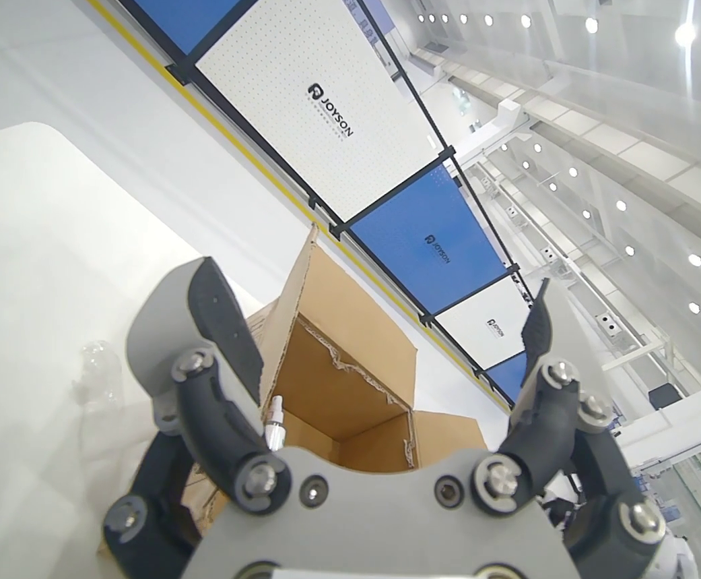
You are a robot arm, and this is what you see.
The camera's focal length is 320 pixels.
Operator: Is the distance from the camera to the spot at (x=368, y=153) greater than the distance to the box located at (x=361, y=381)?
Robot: yep
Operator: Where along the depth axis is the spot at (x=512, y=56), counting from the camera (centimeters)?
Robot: Close to 751.5 centimeters.
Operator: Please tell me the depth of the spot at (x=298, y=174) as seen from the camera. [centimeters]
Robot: 242.3 centimeters.
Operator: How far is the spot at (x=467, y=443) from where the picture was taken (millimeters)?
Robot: It's about 521 millimeters away.
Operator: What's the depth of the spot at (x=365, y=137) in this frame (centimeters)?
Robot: It's about 224.3 centimeters away.
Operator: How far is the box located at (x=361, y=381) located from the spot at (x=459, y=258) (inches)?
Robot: Around 110.1 inches.
